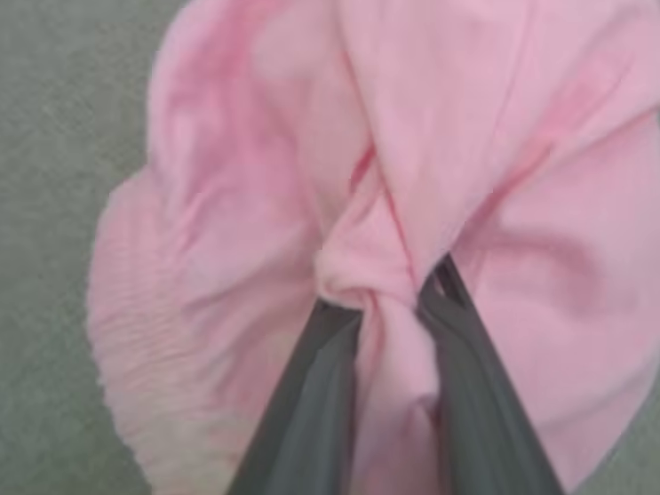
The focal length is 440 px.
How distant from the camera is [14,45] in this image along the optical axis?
0.175m

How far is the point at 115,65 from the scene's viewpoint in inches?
6.75

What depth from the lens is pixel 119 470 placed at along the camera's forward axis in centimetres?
13.4

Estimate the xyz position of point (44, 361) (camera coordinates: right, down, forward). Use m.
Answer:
(-0.085, 0.034, 0.141)

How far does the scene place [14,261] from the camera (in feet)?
0.489

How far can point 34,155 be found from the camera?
0.160 m

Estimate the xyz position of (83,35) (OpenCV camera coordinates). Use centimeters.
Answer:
(-9.9, -8.5, 17.6)

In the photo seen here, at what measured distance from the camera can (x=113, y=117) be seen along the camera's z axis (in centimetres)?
16.5

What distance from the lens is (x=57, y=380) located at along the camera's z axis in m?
0.140

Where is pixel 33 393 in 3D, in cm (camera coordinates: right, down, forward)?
(-8.7, 4.3, 13.9)

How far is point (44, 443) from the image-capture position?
13.6 cm

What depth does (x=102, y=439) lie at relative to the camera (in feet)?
0.447
